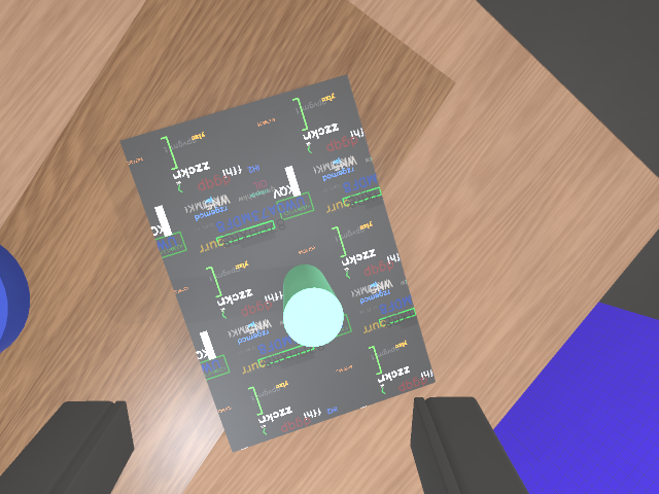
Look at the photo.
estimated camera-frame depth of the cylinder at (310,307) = 0.204 meters
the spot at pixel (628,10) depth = 1.042 meters
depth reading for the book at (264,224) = 0.281 meters
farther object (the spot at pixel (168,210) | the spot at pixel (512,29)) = the spot at pixel (512,29)
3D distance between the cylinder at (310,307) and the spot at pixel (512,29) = 1.088 meters
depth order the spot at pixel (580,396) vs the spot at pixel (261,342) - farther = the spot at pixel (580,396)
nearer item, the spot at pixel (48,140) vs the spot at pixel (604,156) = the spot at pixel (48,140)
